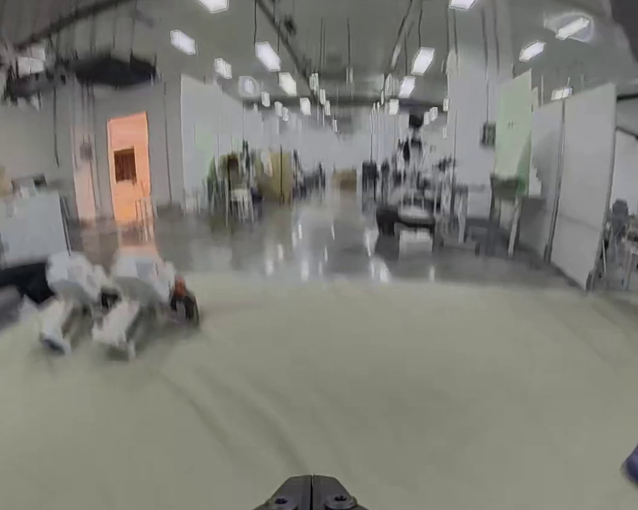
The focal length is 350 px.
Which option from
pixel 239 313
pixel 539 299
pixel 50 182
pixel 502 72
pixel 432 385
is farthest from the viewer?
pixel 50 182

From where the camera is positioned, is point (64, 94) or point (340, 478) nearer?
point (340, 478)

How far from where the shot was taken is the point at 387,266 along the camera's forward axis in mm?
3015

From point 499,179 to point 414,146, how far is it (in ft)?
3.343

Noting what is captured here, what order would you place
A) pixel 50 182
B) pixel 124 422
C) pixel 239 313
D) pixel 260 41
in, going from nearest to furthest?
pixel 124 422
pixel 239 313
pixel 50 182
pixel 260 41

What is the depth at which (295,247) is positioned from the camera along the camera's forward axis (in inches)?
148.13

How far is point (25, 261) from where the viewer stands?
119.3 centimetres

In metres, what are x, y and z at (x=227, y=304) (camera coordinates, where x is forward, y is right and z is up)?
(0.775, -0.212, -0.112)

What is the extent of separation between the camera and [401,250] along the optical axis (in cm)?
343.8

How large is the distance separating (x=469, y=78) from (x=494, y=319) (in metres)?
5.957

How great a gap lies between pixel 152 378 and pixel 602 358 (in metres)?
0.843

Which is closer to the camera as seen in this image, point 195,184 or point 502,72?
point 502,72

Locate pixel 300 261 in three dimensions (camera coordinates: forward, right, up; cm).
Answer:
(316.8, -16.6, -5.9)

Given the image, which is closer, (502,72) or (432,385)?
(432,385)

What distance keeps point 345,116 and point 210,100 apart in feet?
9.372

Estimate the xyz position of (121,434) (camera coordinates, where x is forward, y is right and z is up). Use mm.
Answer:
(344, -251, -214)

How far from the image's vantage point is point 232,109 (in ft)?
22.723

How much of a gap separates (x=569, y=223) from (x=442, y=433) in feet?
10.718

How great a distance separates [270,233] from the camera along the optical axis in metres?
4.501

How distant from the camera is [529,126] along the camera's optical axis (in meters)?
3.207

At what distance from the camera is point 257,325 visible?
26.11 inches

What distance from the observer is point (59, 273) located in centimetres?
59.4

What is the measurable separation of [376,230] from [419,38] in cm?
462.7
